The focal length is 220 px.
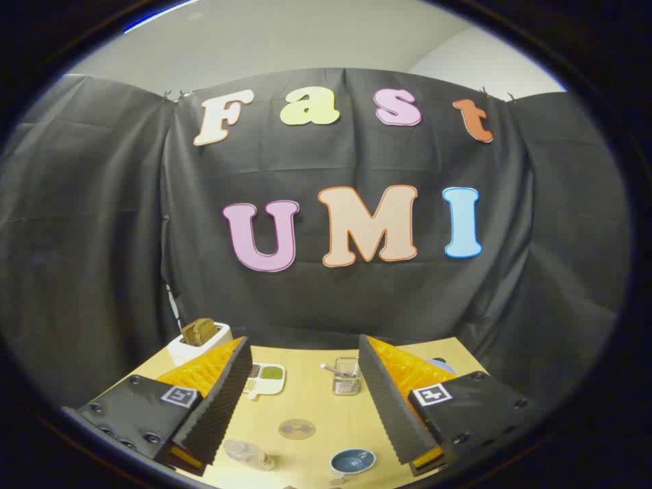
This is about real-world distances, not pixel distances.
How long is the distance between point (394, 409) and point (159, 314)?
1.101 m

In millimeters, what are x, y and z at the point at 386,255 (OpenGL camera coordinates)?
(214, -41, -770)

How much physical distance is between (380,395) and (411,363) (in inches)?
1.03

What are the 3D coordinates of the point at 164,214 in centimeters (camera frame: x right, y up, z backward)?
(-71.7, 16.5, -79.3)

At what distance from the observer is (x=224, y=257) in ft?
2.656

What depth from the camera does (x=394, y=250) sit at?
2.514 feet

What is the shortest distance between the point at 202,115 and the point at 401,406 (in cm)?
118.7

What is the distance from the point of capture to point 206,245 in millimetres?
807

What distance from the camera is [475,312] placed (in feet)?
2.442

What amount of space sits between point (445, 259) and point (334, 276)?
432mm

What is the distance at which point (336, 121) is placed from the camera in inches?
28.15

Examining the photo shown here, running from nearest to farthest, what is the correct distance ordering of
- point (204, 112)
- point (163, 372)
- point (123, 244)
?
point (163, 372) → point (123, 244) → point (204, 112)

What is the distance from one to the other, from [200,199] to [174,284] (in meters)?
0.460

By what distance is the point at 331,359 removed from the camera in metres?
0.651

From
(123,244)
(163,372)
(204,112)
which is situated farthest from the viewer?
(204,112)

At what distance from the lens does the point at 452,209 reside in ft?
2.442

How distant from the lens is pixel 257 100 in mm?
721

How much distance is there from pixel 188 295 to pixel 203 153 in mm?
717

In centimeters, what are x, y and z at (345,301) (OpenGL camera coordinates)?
(7.4, -24.4, -80.2)

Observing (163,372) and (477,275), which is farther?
(477,275)

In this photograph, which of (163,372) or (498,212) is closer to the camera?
(163,372)

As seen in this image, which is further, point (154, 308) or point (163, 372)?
point (154, 308)

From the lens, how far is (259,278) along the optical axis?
81.2cm
